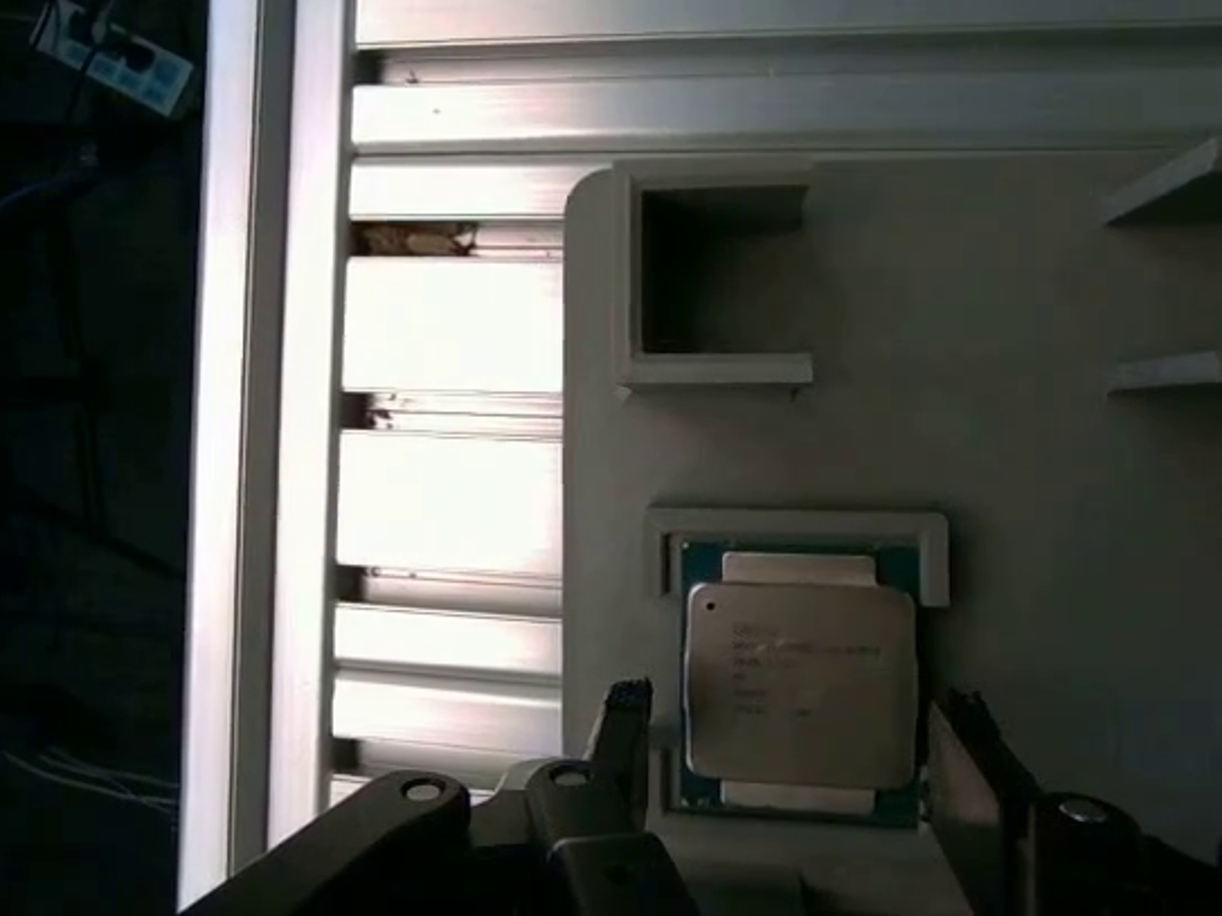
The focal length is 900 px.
**Question:** Quick check: the pale silver square cpu at (800, 669) wider than 0.05 meters?
1. No
2. Yes
**Answer:** 1. No

